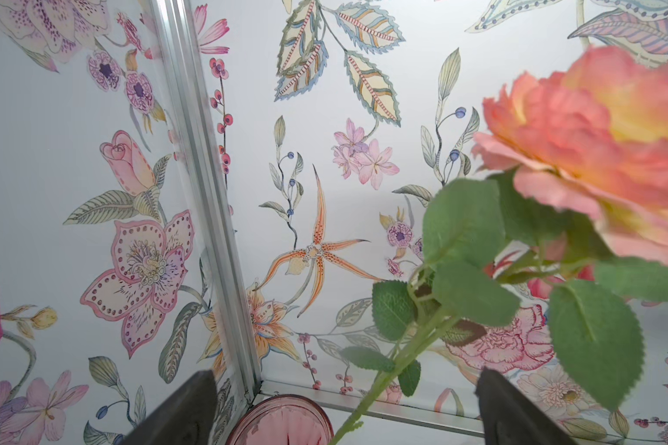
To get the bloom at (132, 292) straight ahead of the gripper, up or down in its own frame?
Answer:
It's down.
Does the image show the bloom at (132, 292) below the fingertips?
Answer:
No.
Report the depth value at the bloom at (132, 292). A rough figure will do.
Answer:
It's about 350 mm away.
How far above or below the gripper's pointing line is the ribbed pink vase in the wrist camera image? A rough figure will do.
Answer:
Shift 215 mm down to line up.
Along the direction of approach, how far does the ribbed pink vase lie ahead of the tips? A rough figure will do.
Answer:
100 mm more.
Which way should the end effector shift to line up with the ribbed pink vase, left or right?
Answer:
Hmm, left.
